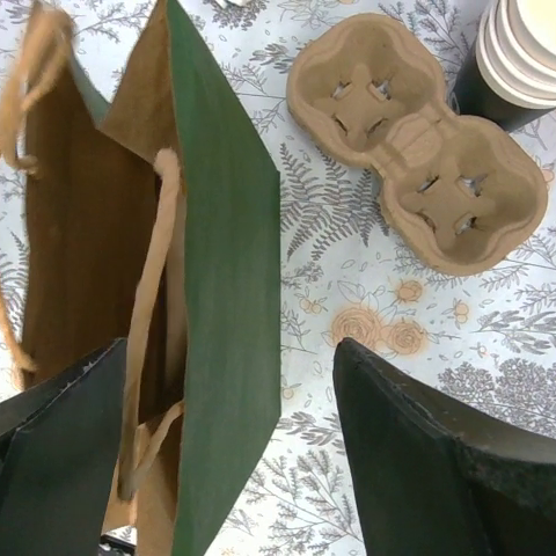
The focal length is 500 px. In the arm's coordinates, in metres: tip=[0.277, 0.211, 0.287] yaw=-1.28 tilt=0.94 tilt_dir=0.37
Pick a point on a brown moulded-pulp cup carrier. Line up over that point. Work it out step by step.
Brown moulded-pulp cup carrier: at (465, 196)
Where the gripper would land: (270, 325)
Offset right in the picture ≈ 0.157 m
Offset up in the picture ≈ 0.103 m
Picture right, in the arm's axes = (cos(yaw), sin(yaw)) = (cos(-1.28), sin(-1.28)) = (0.287, -0.958)
Picture up, in the arm's axes = (-sin(yaw), cos(yaw)) = (0.958, 0.287)
Move = offset right × picture right + offset up × picture up = 0.157 × (0.287, -0.958) + 0.103 × (0.958, 0.287) = (0.144, -0.121) m
Goal = tip + move = (0.277, 0.211) + (0.144, -0.121) = (0.421, 0.090) m
Length of the move = √(0.144² + (-0.121)²) = 0.188 m
Already lined up (within 0.02 m)? 0.188 ≥ 0.02, so no
